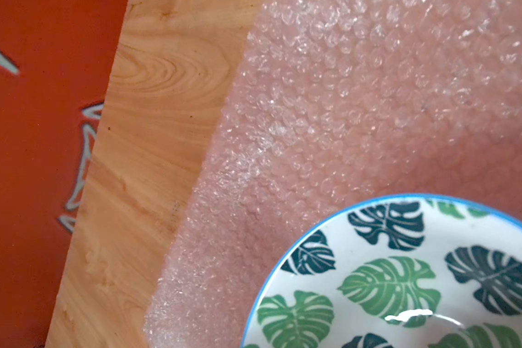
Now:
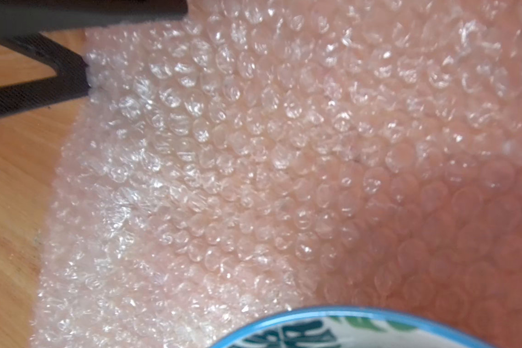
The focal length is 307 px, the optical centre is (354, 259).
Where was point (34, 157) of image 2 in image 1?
[179, 151]
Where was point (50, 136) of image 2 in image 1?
[190, 135]
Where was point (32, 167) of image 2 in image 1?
[177, 158]
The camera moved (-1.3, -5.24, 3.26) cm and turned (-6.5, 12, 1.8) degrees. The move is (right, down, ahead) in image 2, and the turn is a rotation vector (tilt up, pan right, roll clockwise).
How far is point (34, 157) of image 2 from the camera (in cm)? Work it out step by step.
Same point in image 1: (179, 151)
Lens distortion: small, but non-square pixels can throw off triangulation
Estimated depth ~ 18.5 cm
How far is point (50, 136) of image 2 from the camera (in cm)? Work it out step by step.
Same point in image 1: (190, 135)
Lens distortion: small, but non-square pixels can throw off triangulation
Estimated depth ~ 17.7 cm
